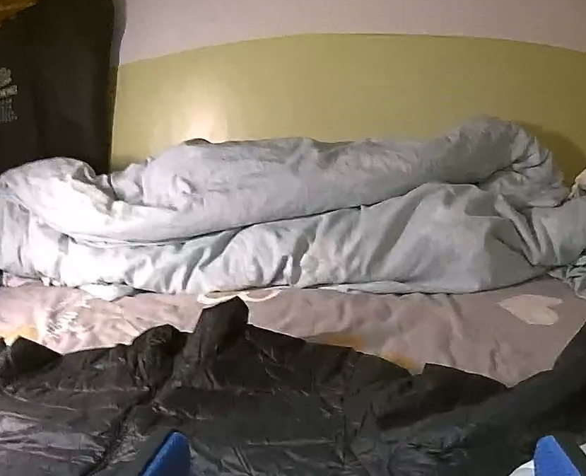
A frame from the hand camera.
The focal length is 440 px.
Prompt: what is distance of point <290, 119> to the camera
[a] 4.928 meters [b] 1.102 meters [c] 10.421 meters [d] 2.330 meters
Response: [b]

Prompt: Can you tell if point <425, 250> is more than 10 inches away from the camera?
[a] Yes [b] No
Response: [a]

